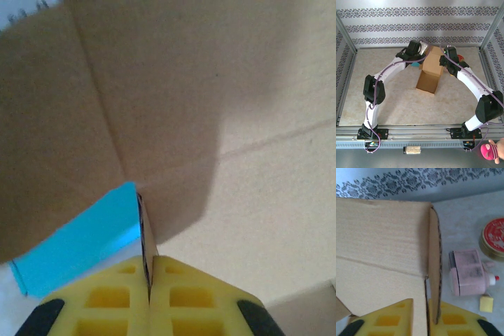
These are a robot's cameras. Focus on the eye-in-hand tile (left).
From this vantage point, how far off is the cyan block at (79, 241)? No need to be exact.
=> 27 centimetres.
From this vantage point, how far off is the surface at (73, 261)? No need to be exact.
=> 26 centimetres.
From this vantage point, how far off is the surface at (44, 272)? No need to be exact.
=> 26 centimetres.
